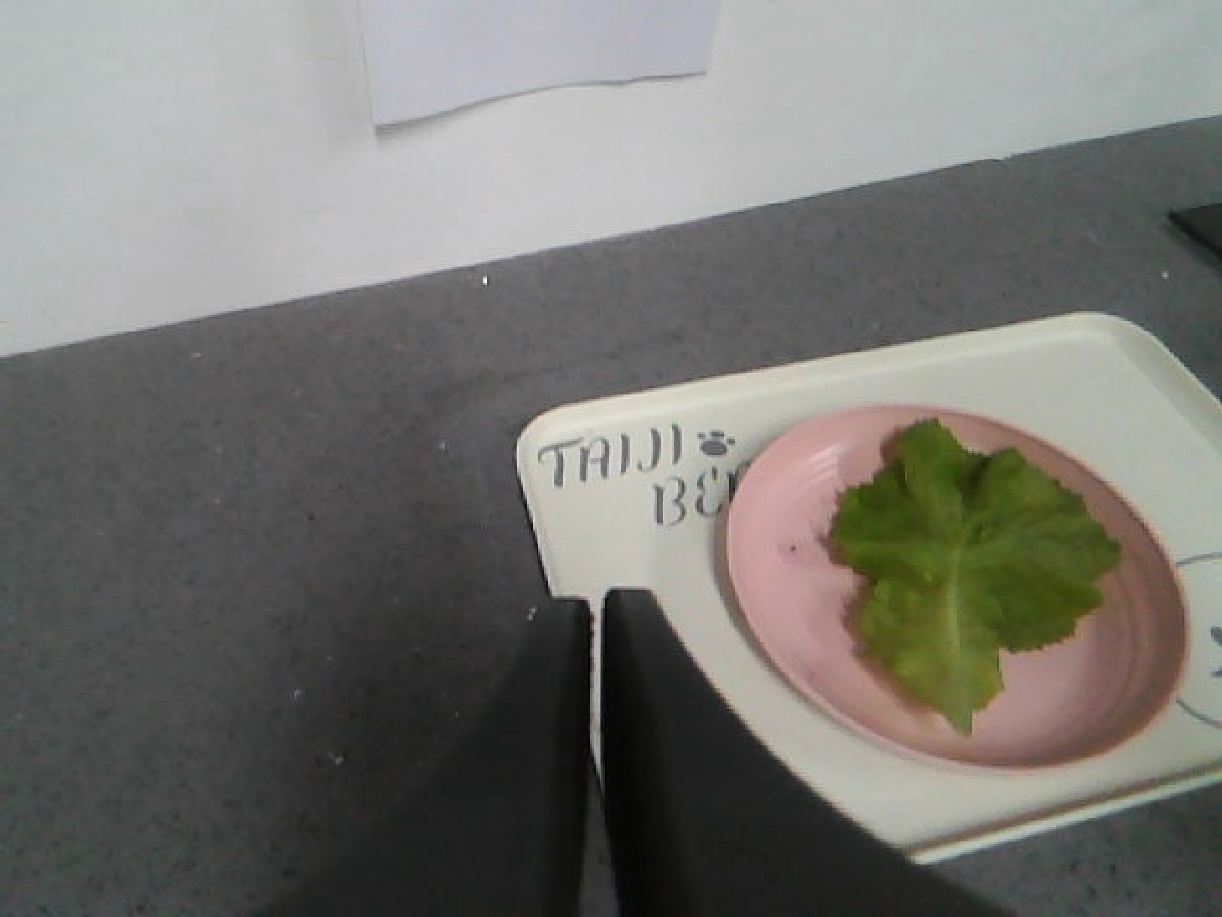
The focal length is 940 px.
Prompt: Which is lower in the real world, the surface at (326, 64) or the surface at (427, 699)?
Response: The surface at (427, 699)

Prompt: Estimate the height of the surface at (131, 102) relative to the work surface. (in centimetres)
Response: 14.6 cm

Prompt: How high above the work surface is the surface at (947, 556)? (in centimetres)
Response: 3.1 cm

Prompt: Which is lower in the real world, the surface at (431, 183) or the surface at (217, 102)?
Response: The surface at (431, 183)

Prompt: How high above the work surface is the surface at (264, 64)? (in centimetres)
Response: 15.6 cm

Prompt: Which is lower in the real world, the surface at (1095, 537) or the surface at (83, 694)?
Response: The surface at (83, 694)

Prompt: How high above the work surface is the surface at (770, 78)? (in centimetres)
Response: 9.7 cm

